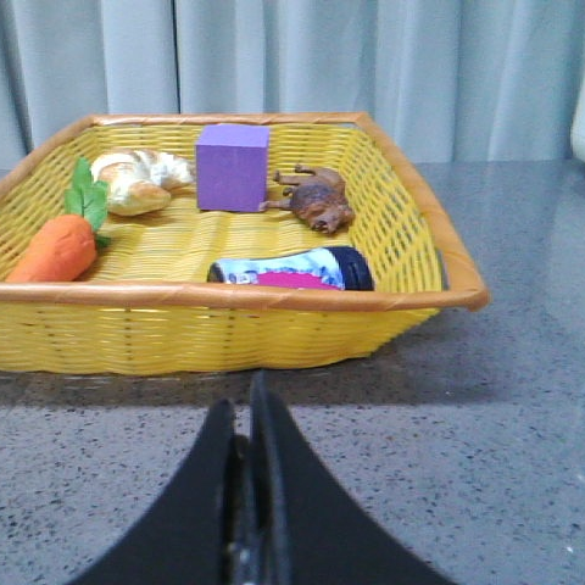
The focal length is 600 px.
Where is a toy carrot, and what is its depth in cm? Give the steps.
Position in the image: (60, 252)
Endpoints: (48, 221), (97, 251)
Size in the image = √((97 - 48)² + (251 - 221)²) = 57 px
Real size ≈ 3.7 cm
Depth = focal length × real size / size in the image = 600 × 3.7 / 57 = 38.9 cm
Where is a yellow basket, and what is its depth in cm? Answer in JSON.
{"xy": [144, 316], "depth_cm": 25.6}
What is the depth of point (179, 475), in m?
0.085
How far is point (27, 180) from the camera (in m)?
0.466
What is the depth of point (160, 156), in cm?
54.6
